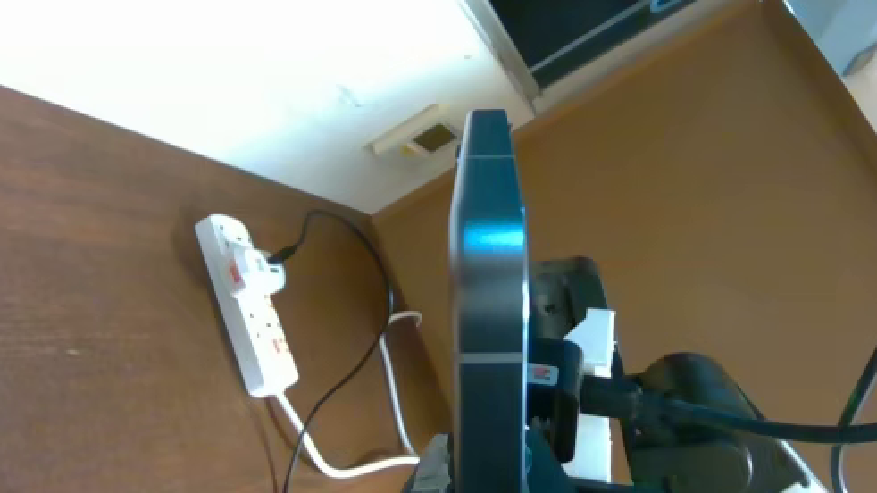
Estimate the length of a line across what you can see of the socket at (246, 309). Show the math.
Actual size ≈ 20.2 cm
Edge pixels: (214, 216), (275, 391)
Size in pixels = √((275 − 214)² + (391 − 216)²) = 185 px
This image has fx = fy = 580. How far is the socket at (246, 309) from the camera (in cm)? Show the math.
Depth = focal length × actual size ÷ size in pixels = 580 × 20.2 ÷ 185 = 63.3 cm
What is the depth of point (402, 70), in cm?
72.5
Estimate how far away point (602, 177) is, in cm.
94.5
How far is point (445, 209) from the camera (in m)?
1.055
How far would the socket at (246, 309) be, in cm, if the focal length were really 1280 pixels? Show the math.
Depth = focal length × actual size ÷ size in pixels = 1280 × 20.2 ÷ 185 = 139.8 cm
